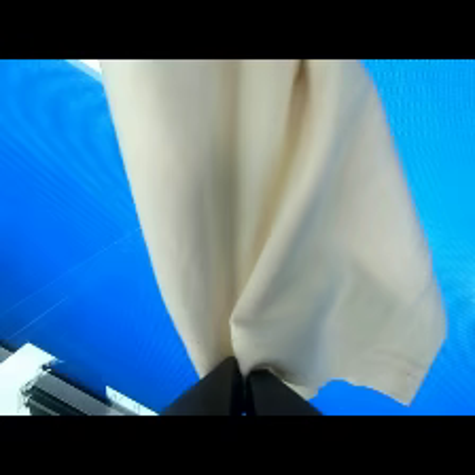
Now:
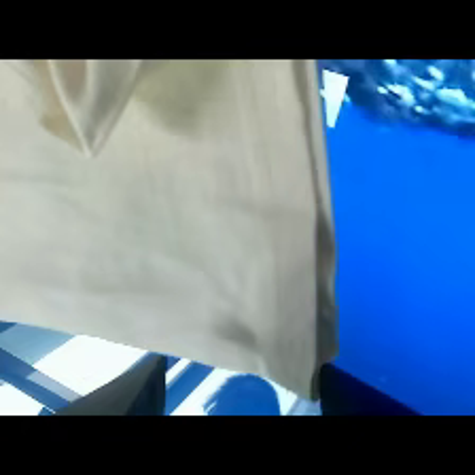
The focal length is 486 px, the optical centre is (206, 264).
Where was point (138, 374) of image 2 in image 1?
on the gripper
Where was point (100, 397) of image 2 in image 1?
on the gripper
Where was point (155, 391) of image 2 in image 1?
on the gripper
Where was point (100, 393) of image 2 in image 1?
on the gripper
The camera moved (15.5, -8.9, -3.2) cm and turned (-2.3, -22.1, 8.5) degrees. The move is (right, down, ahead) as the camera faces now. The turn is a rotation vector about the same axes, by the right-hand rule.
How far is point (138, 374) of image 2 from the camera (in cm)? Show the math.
Same point in image 1: it moves with the camera, so can't triangulate
Depth by eye ≈ 14.4 cm
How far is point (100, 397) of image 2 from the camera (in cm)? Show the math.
Same point in image 1: it moves with the camera, so can't triangulate
Depth by eye ≈ 12.3 cm
